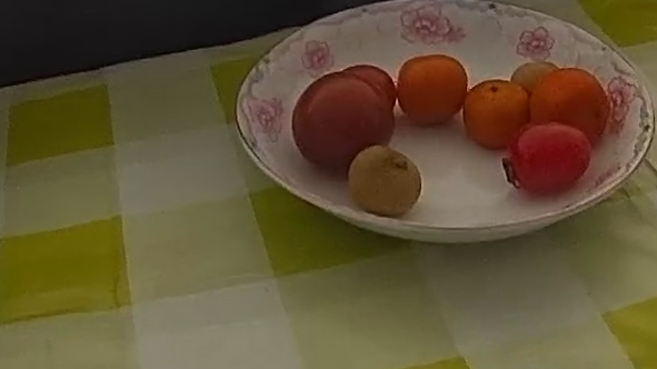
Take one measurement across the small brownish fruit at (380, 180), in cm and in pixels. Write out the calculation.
Real size: about 3.0 cm
Opposite edges: (348, 175), (422, 187)
Size in the image = sqrt((422 - 348)^2 + (187 - 175)^2) = 75 px
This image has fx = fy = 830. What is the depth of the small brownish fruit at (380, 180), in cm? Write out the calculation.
Depth = focal length * real size / size in the image = 830 * 3.0 / 75 = 33.2 cm
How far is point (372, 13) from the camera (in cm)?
42.0
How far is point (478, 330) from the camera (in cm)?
29.1
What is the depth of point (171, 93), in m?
0.439
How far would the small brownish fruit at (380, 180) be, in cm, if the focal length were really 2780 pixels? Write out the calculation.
Depth = focal length * real size / size in the image = 2780 * 3.0 / 75 = 111.2 cm
